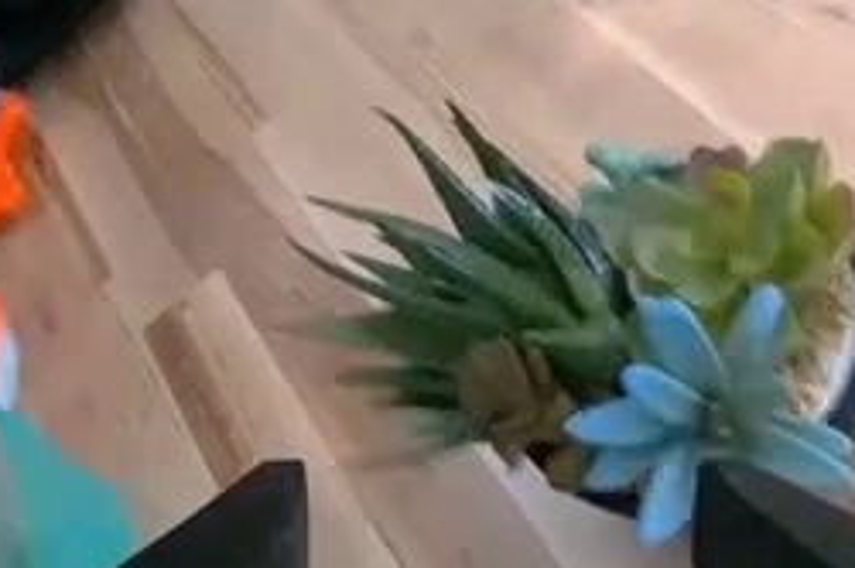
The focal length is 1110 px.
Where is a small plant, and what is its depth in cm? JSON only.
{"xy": [607, 337], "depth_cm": 26.0}
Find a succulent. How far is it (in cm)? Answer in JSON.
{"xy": [706, 405], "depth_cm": 24.1}
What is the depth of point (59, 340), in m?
0.503
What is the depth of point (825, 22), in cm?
38.2
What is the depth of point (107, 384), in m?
0.474
